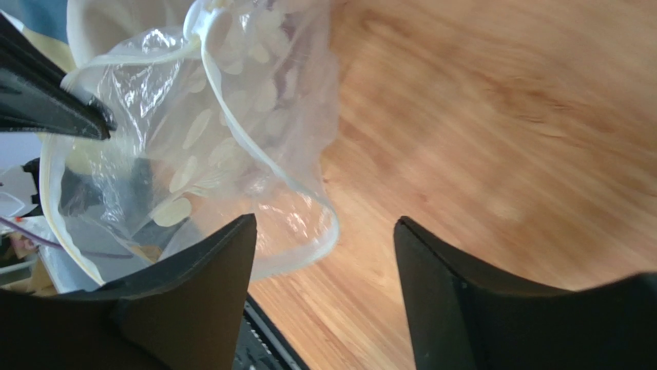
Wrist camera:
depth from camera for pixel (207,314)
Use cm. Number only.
9.2
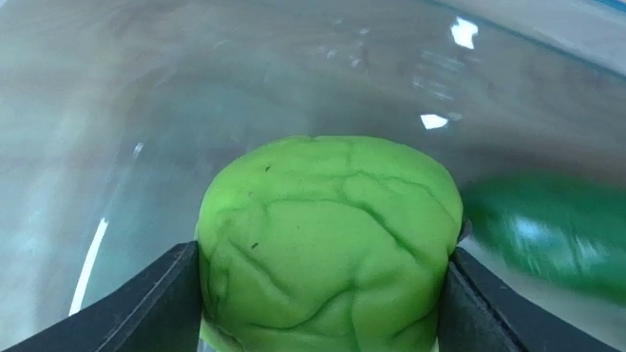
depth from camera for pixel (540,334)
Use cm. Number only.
9.0
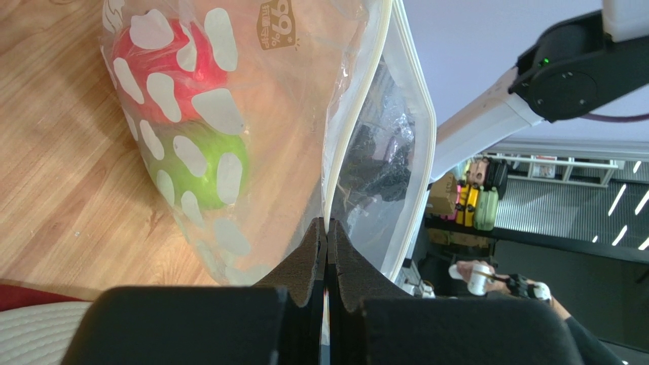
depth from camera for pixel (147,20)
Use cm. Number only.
19.5
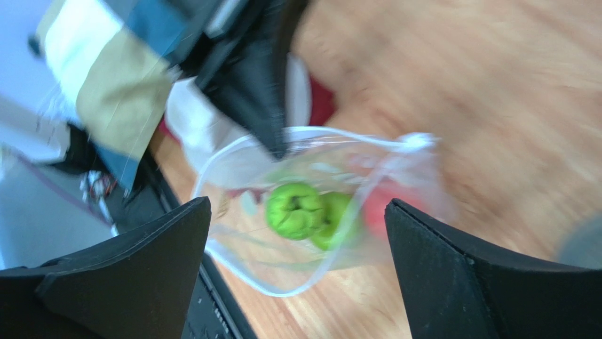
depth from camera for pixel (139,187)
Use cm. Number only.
60.0
